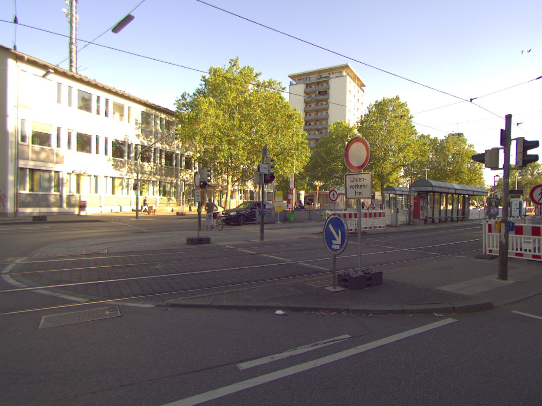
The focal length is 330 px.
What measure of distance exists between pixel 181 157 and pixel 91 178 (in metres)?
13.4

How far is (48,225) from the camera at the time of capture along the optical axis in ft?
62.3

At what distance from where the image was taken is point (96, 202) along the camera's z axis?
33.5 meters

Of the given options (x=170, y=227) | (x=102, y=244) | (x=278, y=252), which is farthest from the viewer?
(x=170, y=227)

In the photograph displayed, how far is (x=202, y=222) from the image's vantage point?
2167 cm

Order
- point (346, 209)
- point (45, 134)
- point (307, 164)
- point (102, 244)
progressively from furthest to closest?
point (307, 164) > point (45, 134) > point (346, 209) > point (102, 244)

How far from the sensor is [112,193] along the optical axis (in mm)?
35074

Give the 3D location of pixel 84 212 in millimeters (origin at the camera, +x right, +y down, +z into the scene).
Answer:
(-15888, 827, 29266)

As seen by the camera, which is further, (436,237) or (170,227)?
(170,227)

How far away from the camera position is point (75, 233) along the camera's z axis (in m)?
14.8

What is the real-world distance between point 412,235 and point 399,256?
22.6 feet

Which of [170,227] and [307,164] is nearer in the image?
[170,227]

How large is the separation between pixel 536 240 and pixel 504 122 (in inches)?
344

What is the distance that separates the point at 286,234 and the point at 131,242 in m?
6.34

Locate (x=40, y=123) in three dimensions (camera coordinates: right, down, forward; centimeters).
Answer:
(-1913, -631, 2859)

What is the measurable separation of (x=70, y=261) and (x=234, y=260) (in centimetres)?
401

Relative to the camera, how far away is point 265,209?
22588 millimetres

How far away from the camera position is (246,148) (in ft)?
140

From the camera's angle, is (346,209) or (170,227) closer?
(346,209)

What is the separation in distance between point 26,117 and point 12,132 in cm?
163

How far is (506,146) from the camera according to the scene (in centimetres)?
678

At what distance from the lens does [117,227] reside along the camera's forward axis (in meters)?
18.4

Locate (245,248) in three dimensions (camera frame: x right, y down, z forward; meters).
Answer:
(-0.82, 1.41, 10.72)
